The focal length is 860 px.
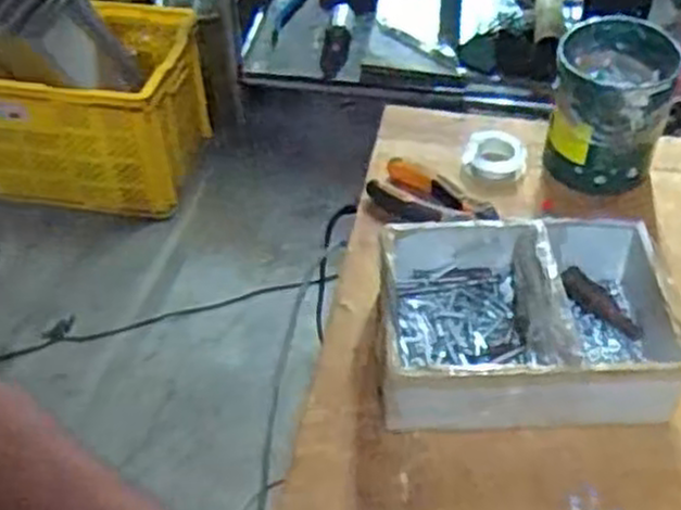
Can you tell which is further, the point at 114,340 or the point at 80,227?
the point at 80,227

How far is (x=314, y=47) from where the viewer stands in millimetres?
2000

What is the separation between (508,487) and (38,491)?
0.333 metres

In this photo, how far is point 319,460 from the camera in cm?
64.4

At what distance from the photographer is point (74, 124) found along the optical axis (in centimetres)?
177.7

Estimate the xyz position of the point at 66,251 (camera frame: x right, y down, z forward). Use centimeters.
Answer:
(-63.2, -0.9, 202.0)

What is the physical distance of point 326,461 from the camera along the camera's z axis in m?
0.643

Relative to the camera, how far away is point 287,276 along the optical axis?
1.777 m

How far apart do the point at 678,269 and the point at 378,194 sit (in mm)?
284

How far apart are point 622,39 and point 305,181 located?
119.2cm

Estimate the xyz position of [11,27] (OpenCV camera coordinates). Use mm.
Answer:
(-682, -473, 1807)

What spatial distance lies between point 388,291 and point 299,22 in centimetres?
147.1

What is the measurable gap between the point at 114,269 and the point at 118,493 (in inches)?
61.83

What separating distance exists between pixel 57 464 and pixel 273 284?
4.397ft

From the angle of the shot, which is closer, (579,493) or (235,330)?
(579,493)

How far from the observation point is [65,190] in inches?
76.07

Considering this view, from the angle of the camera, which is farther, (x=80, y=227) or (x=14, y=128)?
(x=80, y=227)

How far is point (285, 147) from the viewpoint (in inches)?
78.33

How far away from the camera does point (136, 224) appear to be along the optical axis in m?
1.988

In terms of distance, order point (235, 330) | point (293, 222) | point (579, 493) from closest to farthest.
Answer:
1. point (579, 493)
2. point (235, 330)
3. point (293, 222)

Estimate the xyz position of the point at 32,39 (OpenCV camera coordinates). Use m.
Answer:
(-0.664, -0.465, 1.877)

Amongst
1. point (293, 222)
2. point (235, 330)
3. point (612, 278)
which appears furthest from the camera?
point (293, 222)

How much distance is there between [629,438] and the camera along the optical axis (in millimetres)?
642
